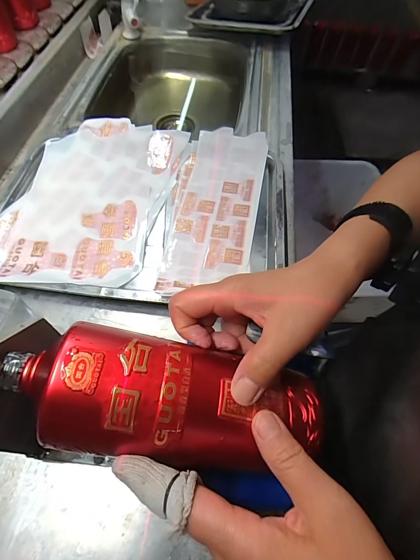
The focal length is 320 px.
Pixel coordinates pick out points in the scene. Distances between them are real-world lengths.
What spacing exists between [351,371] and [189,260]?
0.702 ft

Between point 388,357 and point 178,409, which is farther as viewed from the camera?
point 388,357

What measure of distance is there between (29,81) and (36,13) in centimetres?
28.0

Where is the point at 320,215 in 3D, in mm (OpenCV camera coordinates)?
(475, -279, 1422)

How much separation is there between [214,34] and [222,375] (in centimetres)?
82.9

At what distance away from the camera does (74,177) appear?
468 mm

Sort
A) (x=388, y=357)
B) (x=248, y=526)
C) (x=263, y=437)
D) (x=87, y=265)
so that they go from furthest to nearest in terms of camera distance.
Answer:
(x=87, y=265) → (x=388, y=357) → (x=263, y=437) → (x=248, y=526)

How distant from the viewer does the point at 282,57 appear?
714mm

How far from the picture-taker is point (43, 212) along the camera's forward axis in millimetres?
427

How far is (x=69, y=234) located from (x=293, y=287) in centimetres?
31.9

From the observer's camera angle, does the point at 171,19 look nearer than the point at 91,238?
No

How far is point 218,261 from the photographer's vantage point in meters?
0.391

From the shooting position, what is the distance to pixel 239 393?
7.68 inches

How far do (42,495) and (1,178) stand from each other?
48.5 cm

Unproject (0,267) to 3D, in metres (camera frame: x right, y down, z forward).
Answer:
(-0.255, -0.015, 0.367)

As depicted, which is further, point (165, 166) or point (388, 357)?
point (165, 166)

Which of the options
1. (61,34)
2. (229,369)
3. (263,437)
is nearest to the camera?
(263,437)

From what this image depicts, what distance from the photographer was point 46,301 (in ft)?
1.185

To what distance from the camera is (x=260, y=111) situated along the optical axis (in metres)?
0.593

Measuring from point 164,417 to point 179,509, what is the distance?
0.046m

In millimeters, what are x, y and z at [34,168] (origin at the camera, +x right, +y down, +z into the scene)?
(-268, -168, 463)

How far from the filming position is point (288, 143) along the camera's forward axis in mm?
537

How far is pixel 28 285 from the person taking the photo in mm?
351
